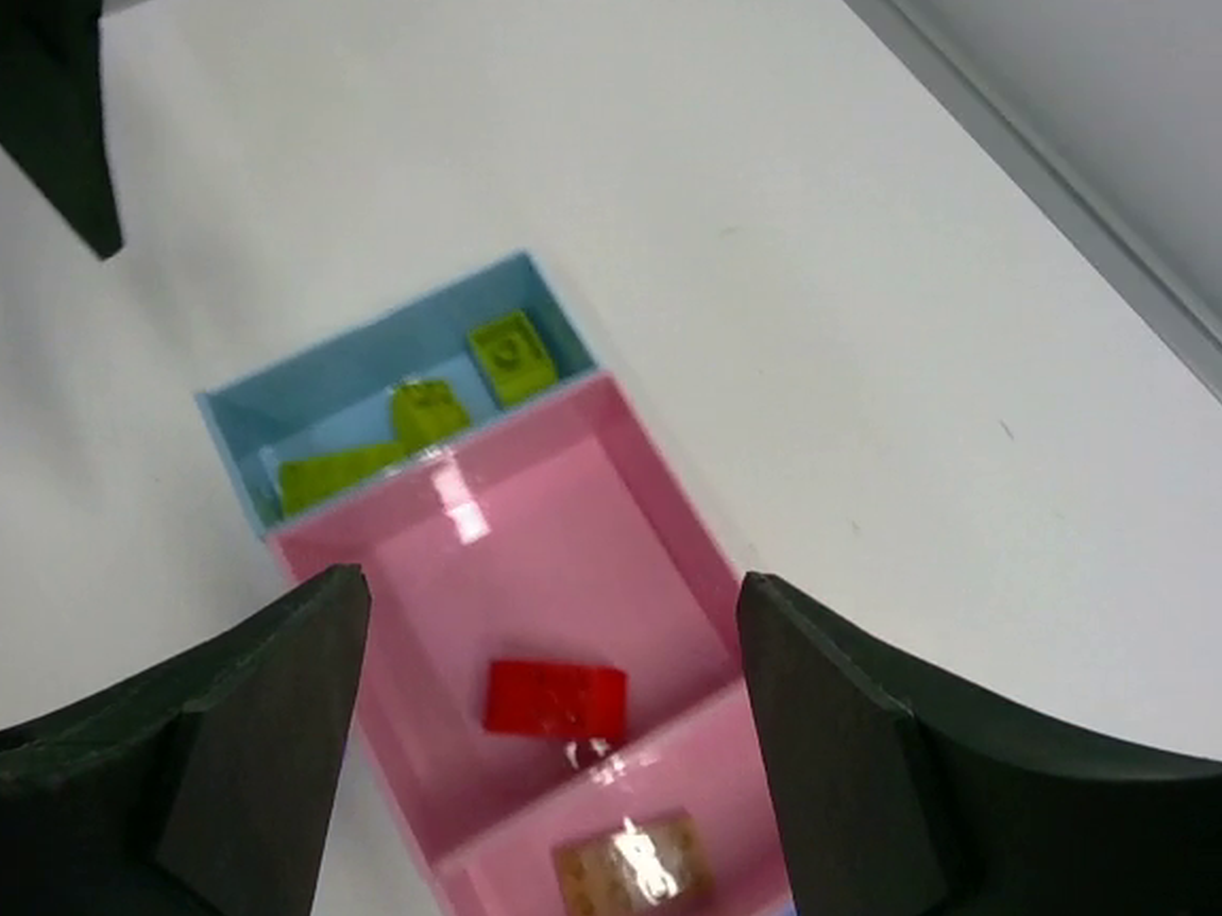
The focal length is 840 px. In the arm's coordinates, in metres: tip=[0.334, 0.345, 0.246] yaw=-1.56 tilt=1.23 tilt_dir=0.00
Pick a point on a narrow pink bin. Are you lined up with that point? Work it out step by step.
Narrow pink bin: at (504, 887)
Going straight down, the gripper lands at: (535, 714)
Error right in the image ≈ -0.013 m
Error up in the image ≈ -0.070 m
Image right, in the arm's axes = (cos(yaw), sin(yaw)) = (cos(-1.56), sin(-1.56)) = (0.011, -1.000)
Image up, in the arm's axes = (-sin(yaw), cos(yaw)) = (1.000, 0.011)
Move = error right × image right + error up × image up = -0.013 × (0.011, -1.000) + (-0.070) × (1.000, 0.011) = (-0.070, 0.012) m
Target = tip + move = (0.334, 0.345) + (-0.070, 0.012) = (0.264, 0.357) m
Length of the move = √((-0.070)² + 0.012²) = 0.071 m
Lined up (within 0.02 m)? 0.071 ≥ 0.02, so no
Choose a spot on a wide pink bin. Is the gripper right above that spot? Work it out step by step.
Wide pink bin: at (568, 547)
Going straight down, the gripper lands at: (535, 714)
Error right in the image ≈ 0.017 m
Error up in the image ≈ 0.085 m
Image right, in the arm's axes = (cos(yaw), sin(yaw)) = (cos(-1.56), sin(-1.56)) = (0.011, -1.000)
Image up, in the arm's axes = (-sin(yaw), cos(yaw)) = (1.000, 0.011)
Move = error right × image right + error up × image up = 0.017 × (0.011, -1.000) + 0.085 × (1.000, 0.011) = (0.085, -0.016) m
Target = tip + move = (0.334, 0.345) + (0.085, -0.016) = (0.419, 0.329) m
Length of the move = √(0.085² + (-0.016)²) = 0.086 m
Lined up (within 0.02 m)? 0.086 ≥ 0.02, so no
